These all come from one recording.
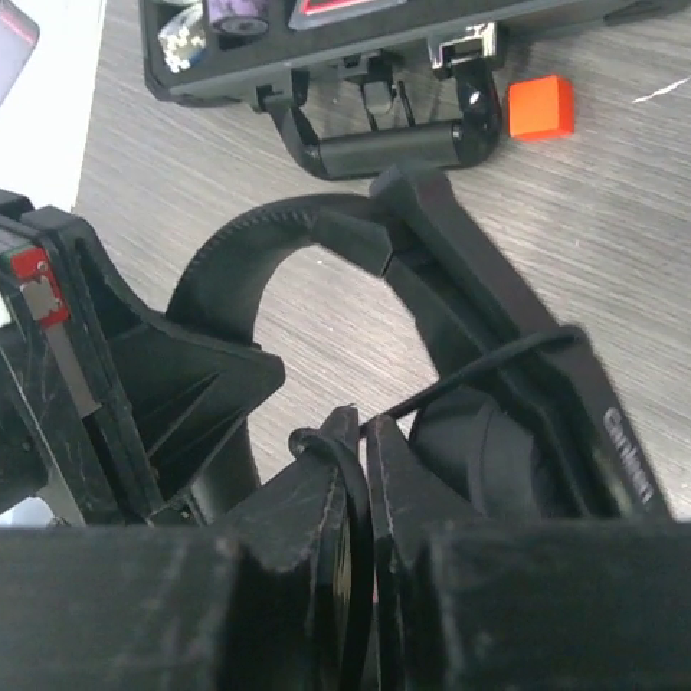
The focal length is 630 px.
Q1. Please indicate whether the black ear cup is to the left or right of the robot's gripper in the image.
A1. right

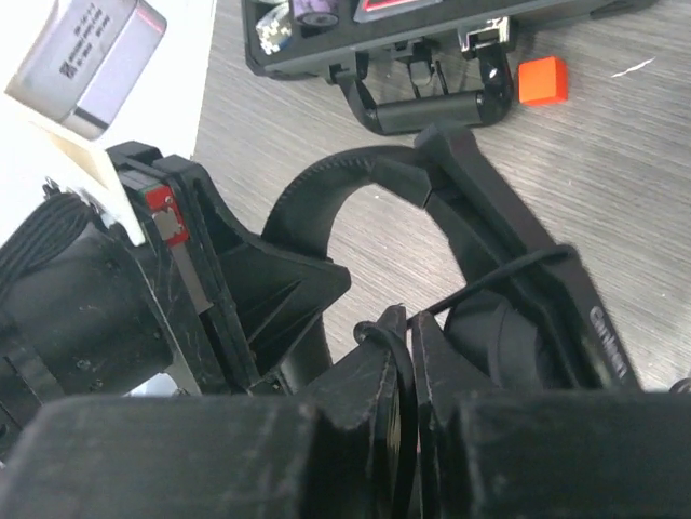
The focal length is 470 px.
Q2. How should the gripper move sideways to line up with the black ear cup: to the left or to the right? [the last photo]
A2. right

